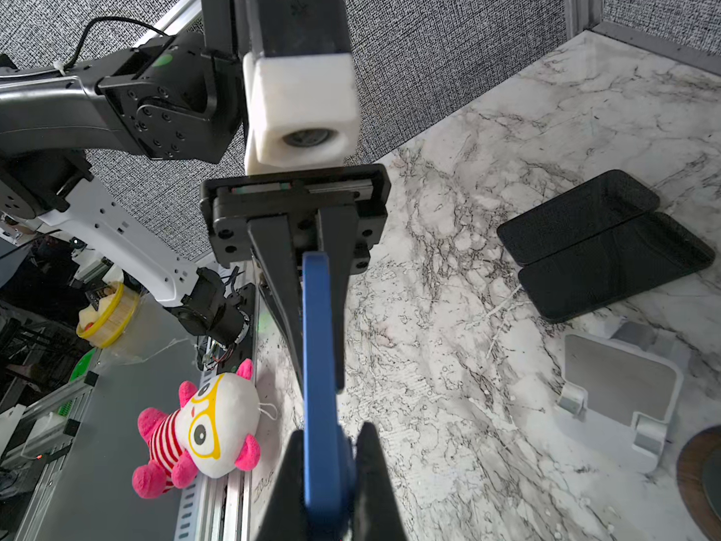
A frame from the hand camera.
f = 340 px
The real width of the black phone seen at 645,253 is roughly 0.072 m.
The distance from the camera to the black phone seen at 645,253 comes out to 0.332 m.
